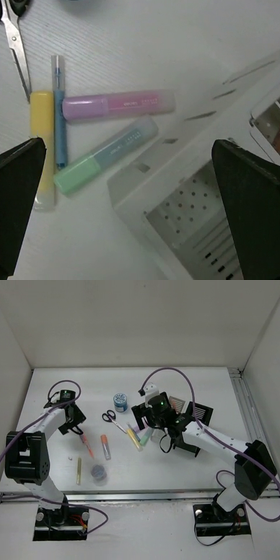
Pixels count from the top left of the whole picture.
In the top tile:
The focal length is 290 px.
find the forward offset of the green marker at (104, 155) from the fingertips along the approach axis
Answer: 6.7 cm
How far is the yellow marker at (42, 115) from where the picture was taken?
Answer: 28.3 cm
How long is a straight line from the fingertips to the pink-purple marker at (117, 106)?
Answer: 14.6 cm
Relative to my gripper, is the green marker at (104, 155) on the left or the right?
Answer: left
